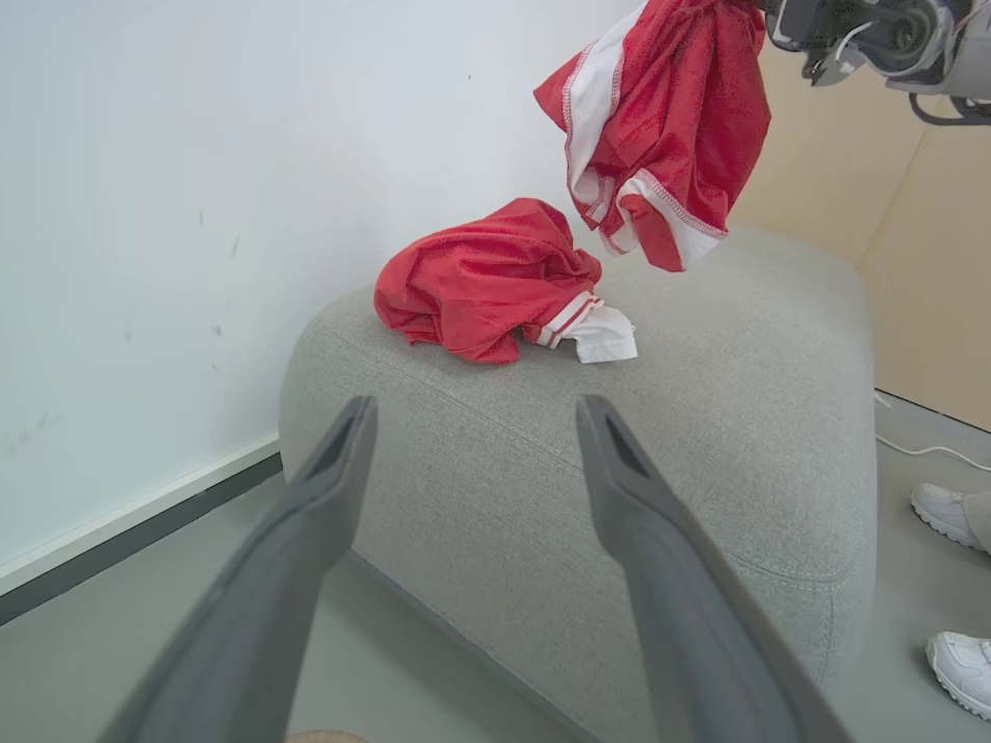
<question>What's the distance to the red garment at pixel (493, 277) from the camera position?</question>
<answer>41.1 cm</answer>
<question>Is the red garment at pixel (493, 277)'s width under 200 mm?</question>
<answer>yes</answer>
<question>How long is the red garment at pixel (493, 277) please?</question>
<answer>18.3 cm</answer>
